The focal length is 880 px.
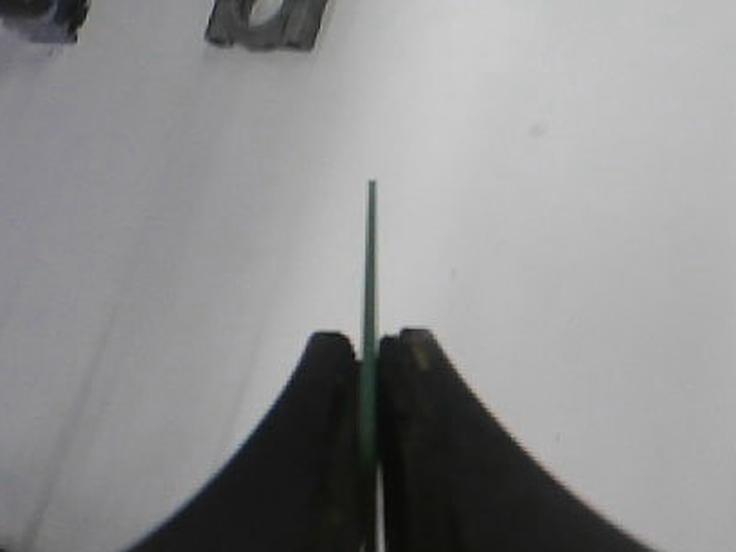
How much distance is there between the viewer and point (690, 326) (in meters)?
0.281

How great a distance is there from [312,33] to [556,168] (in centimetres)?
12.5

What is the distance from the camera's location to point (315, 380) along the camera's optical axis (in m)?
0.109

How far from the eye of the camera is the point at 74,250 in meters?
0.396

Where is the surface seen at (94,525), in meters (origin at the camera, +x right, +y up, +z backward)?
(-0.105, -0.095, -0.353)

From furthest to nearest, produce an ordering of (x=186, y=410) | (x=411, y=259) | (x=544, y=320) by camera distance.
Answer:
(x=186, y=410) → (x=411, y=259) → (x=544, y=320)

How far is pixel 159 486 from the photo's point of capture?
34.6 centimetres

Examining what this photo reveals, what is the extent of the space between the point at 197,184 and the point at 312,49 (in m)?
0.076

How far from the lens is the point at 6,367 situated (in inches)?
15.50

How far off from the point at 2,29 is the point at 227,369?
243mm

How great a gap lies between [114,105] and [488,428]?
0.354m

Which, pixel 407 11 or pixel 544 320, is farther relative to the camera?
pixel 407 11

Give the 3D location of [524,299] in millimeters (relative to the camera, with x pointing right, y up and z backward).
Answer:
(54, -8, -305)

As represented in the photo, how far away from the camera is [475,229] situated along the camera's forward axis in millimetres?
319

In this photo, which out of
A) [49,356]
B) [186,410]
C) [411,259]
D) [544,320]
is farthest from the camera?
[49,356]

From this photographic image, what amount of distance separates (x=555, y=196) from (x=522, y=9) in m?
0.079

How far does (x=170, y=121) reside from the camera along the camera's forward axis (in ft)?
1.292

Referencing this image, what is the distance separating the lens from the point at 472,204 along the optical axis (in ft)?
1.057

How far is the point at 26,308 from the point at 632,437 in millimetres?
265

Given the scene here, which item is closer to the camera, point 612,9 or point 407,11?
point 612,9

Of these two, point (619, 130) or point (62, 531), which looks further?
point (62, 531)

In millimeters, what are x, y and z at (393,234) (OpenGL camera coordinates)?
(10, 16, -333)

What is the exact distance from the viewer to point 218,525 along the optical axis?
0.249 ft
